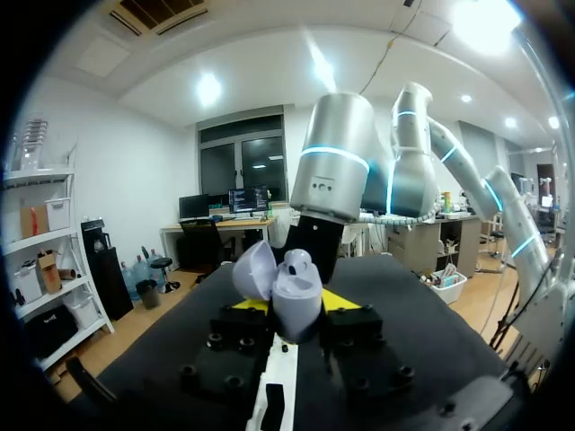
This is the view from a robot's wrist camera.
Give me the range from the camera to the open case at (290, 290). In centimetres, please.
8.6 centimetres.
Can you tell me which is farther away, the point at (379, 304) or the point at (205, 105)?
The point at (205, 105).
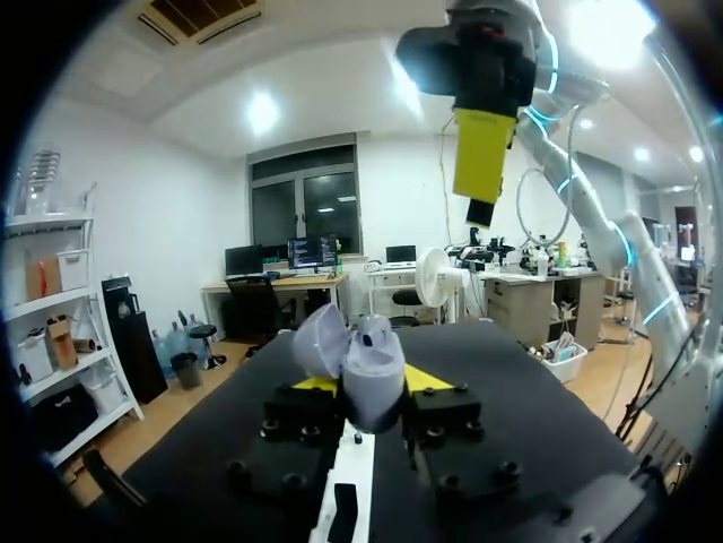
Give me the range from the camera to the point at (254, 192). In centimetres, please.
307.9 centimetres.
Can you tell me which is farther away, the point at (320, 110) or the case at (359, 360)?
The point at (320, 110).
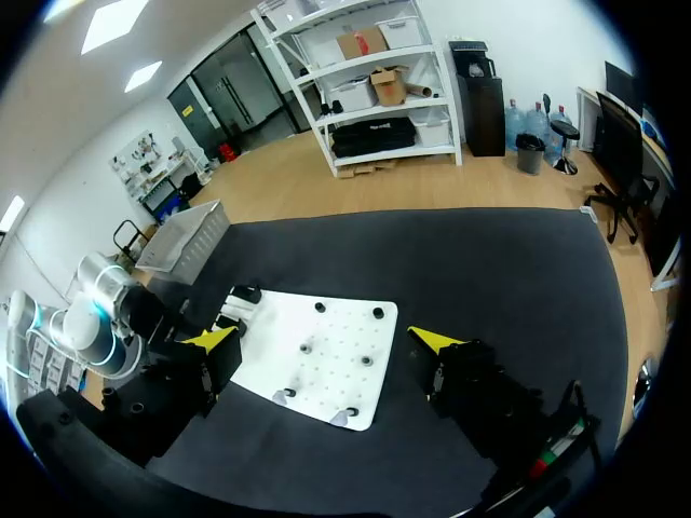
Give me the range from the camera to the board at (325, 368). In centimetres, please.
24.6 centimetres.
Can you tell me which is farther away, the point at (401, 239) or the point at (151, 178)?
The point at (151, 178).
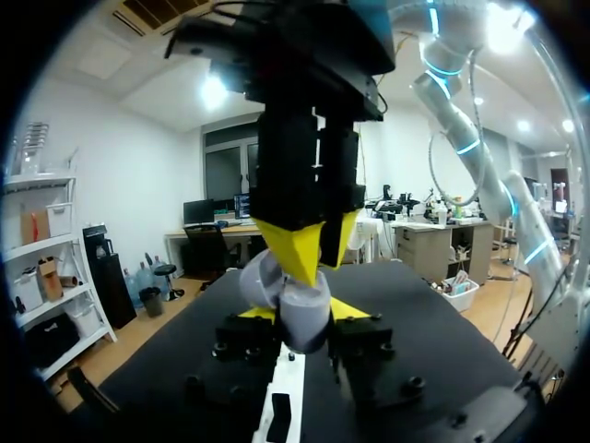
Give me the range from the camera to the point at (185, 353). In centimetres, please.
25.4 centimetres.
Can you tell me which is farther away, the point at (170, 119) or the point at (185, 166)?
The point at (185, 166).
